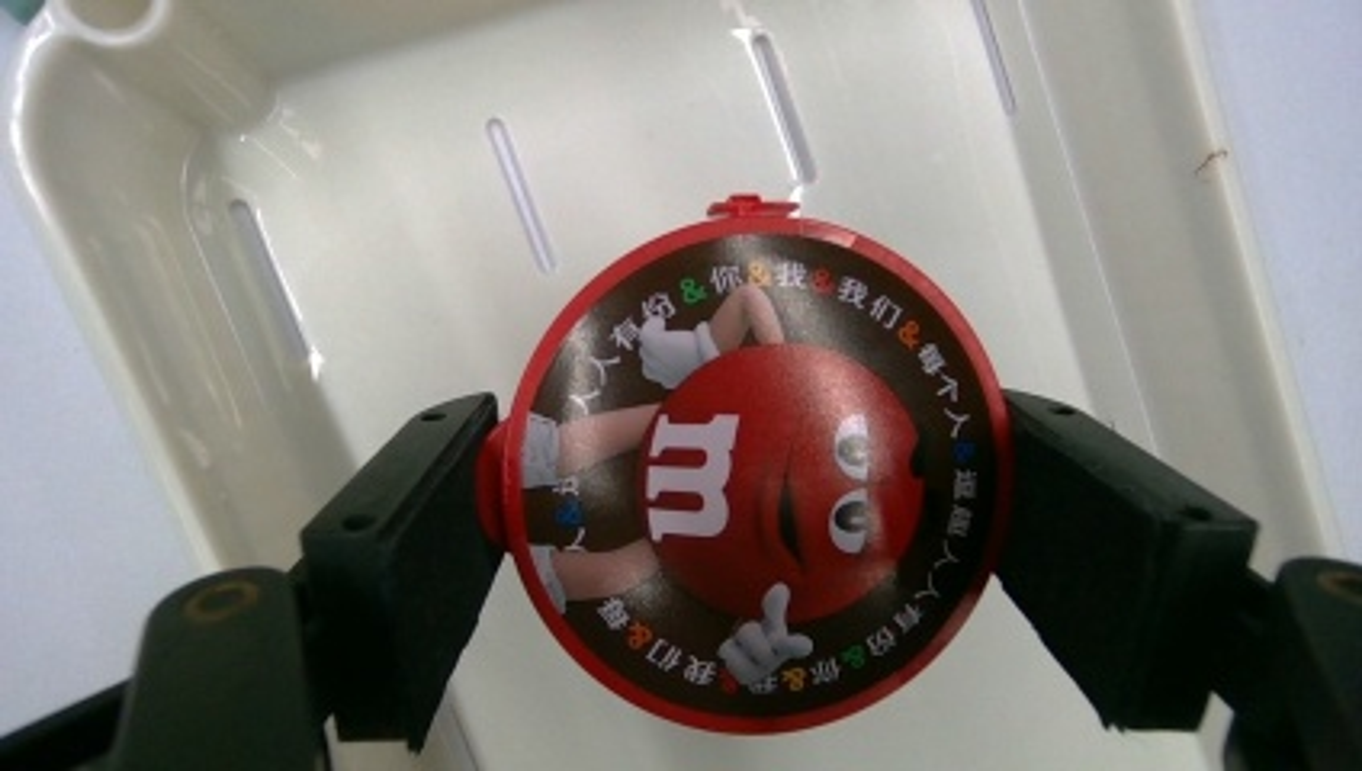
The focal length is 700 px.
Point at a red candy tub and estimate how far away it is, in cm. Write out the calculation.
Location: (756, 483)
Edge pixels: (576, 656), (940, 293)
Span in the image = √((940 − 576)² + (656 − 293)²) = 514 px
Physical span ≈ 5.7 cm
Depth = focal length × physical span ÷ span in the image = 700 × 5.7 ÷ 514 = 7.8 cm
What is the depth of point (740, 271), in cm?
7.6
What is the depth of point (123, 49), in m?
0.111
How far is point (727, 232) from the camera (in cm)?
7.6
